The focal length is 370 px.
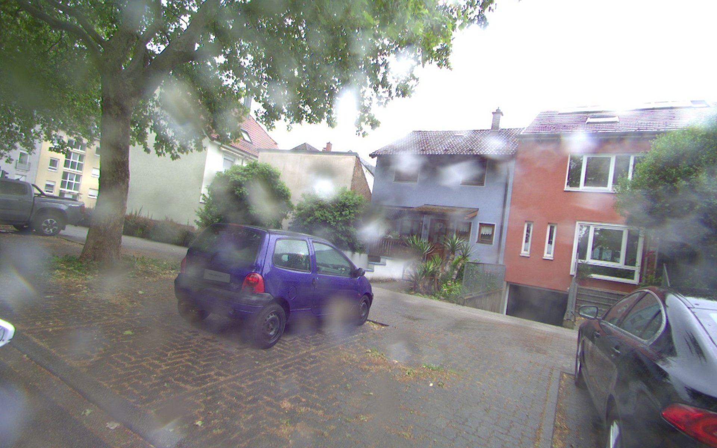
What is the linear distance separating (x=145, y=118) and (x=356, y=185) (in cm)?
1169

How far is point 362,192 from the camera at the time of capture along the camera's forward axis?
2261cm

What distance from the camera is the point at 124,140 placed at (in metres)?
7.88

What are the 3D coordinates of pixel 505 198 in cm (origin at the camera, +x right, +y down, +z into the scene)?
(638, -152, 1613)

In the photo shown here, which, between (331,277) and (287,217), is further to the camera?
(287,217)

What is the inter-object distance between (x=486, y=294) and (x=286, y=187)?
443 inches

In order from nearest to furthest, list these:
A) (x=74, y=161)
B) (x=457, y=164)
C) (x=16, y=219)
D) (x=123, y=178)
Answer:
(x=123, y=178) < (x=16, y=219) < (x=457, y=164) < (x=74, y=161)

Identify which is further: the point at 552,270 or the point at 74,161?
the point at 74,161

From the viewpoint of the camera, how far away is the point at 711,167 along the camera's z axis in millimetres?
8171

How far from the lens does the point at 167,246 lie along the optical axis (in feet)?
52.2

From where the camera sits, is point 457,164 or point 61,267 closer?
point 61,267

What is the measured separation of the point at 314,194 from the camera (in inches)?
868

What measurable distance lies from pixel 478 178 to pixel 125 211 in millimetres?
16466

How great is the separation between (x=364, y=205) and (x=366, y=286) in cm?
1268

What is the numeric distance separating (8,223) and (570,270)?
2045cm

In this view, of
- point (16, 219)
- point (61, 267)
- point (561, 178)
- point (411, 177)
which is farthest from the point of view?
point (411, 177)

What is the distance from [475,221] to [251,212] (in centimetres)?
1038

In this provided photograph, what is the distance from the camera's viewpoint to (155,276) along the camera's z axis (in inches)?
314

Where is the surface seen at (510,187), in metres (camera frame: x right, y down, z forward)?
(6.60, -1.99, 16.19)

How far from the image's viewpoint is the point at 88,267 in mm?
7381

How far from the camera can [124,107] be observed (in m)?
7.82

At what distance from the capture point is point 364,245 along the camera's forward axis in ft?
63.4

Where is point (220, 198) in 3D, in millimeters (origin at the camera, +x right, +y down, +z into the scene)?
(-7265, -1783, 19208)
